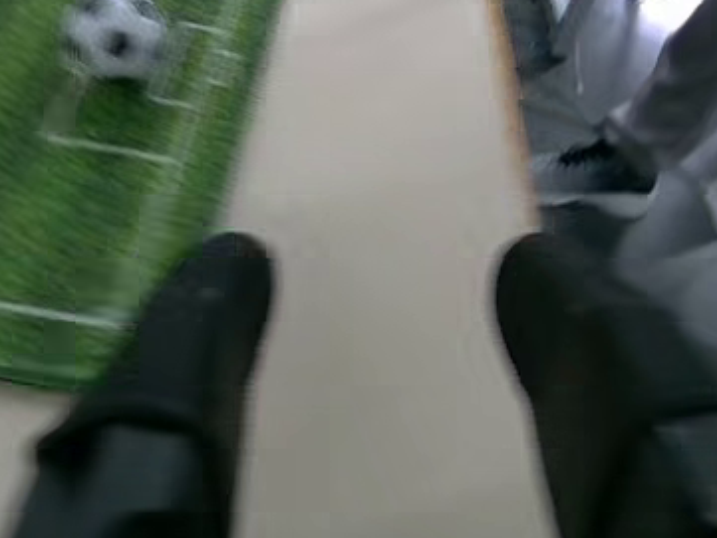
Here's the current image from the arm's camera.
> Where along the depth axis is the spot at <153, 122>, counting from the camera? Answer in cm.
18.1 centimeters
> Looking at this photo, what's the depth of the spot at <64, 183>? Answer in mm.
165 millimeters
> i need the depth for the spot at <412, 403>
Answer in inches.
5.7 inches
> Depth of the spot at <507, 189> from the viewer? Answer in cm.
18.8 centimeters
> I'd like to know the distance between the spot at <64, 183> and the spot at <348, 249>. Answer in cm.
6.3 centimeters
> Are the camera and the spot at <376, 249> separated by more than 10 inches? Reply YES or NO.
NO
